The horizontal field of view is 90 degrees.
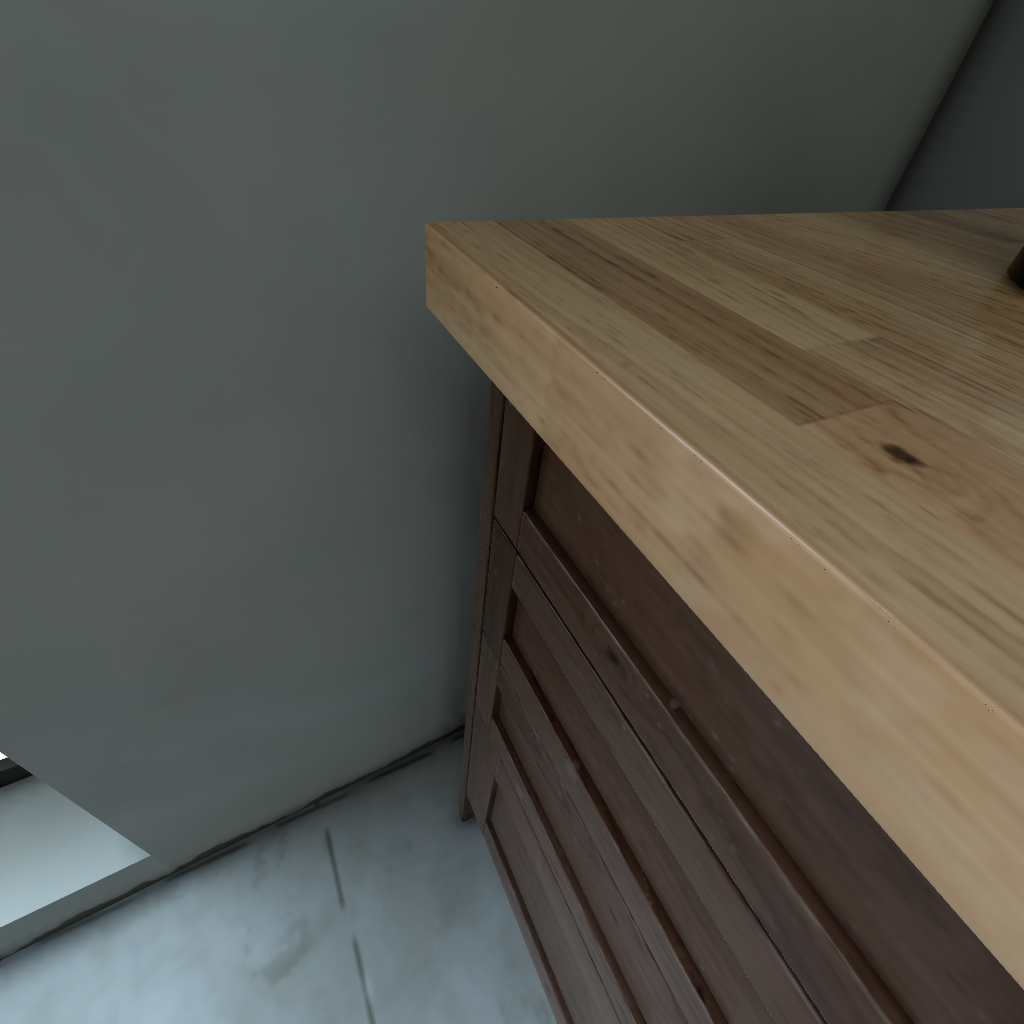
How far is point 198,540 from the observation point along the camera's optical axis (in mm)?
427

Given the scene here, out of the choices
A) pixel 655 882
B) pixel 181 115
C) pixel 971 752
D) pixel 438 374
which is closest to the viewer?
pixel 971 752

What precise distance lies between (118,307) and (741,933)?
1.500 ft

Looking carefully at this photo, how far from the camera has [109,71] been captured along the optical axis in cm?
24.2

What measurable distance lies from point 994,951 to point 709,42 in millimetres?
513

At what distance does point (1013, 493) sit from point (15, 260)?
426 mm

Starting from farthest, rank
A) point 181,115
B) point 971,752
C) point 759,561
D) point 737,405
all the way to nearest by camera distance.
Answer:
point 181,115, point 737,405, point 759,561, point 971,752

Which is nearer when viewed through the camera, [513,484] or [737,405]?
[737,405]

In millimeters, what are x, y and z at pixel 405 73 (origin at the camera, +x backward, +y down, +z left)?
(-297, -257, 62)

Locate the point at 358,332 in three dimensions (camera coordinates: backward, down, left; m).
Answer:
(-0.381, -0.135, 0.116)

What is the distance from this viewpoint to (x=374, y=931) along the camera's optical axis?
0.747 meters

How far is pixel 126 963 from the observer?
69.8 centimetres

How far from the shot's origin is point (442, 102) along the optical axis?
1.034 feet

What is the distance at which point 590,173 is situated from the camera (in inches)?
15.44

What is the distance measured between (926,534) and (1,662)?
0.594 m

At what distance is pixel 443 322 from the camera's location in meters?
0.248

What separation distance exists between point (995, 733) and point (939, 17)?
69.4cm

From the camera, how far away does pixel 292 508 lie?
45.3cm

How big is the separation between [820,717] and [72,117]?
15.28 inches

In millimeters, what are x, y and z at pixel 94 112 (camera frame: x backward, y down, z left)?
(-247, -195, 204)

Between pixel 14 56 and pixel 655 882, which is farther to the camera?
pixel 655 882

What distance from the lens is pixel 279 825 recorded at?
2.731 ft

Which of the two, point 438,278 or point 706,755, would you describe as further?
point 438,278
